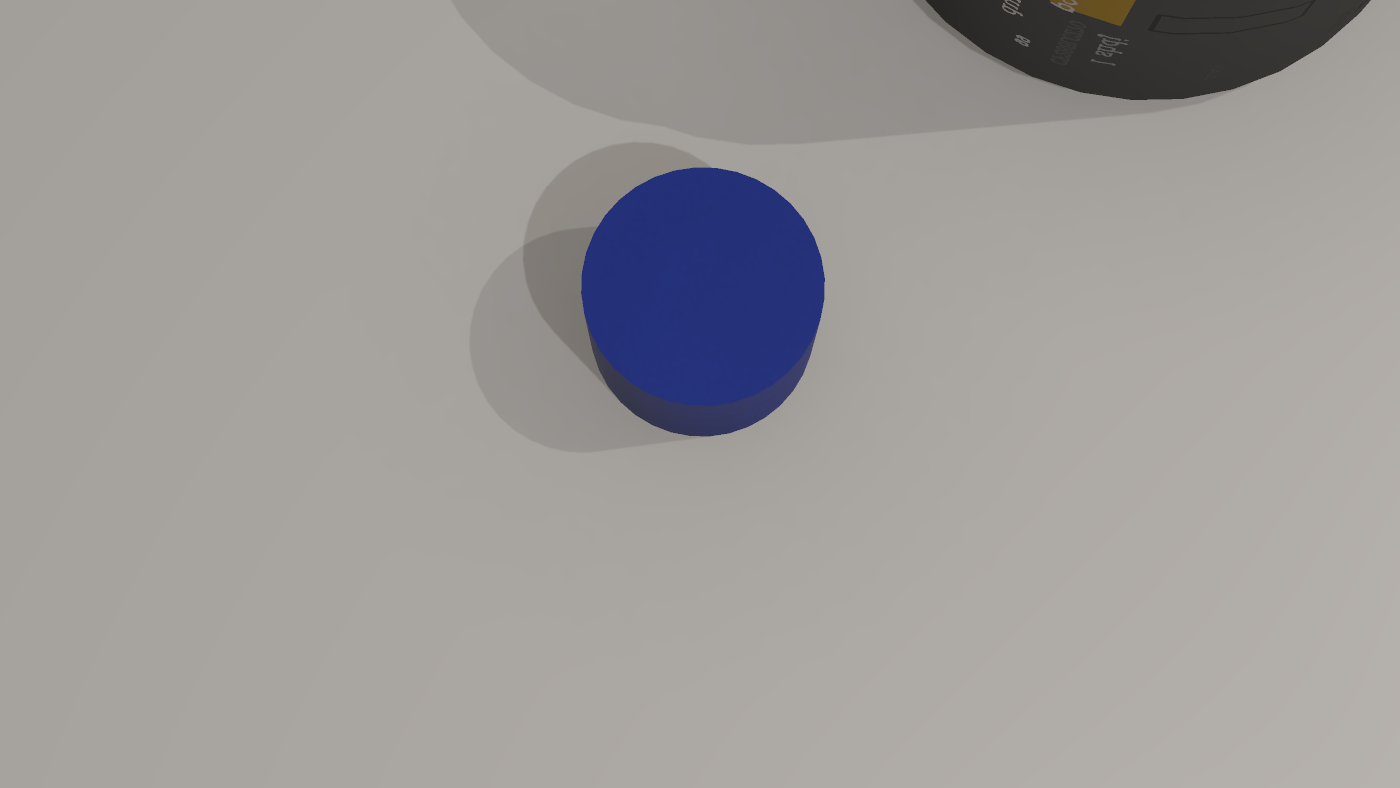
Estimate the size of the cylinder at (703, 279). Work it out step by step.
Actual size ≈ 3.9 cm
Endpoints: (703, 168), (703, 435)
Size in the image = 435 − 168 = 267 px
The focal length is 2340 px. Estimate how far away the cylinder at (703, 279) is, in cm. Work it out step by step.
Distance from the camera = focal length × actual size ÷ size in the image = 2340 × 3.9 ÷ 267 = 34.2 cm
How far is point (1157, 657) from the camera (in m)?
0.335
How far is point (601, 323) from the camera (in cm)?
31.4
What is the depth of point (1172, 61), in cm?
32.4
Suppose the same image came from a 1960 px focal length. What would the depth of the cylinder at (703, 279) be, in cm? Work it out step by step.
Distance from the camera = focal length × actual size ÷ size in the image = 1960 × 3.9 ÷ 267 = 28.6 cm
